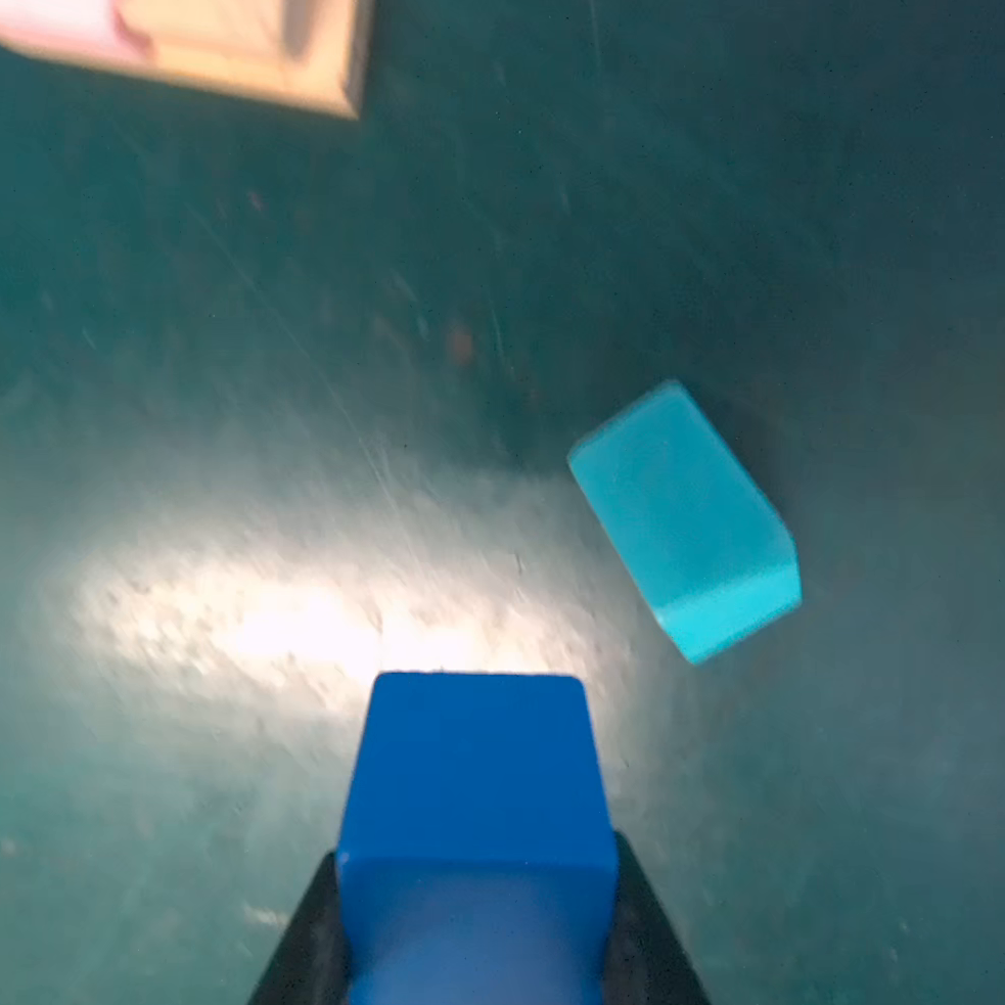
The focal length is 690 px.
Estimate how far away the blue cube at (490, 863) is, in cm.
7.1
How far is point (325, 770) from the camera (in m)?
0.185
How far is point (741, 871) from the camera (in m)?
0.182
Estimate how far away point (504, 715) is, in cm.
8.9
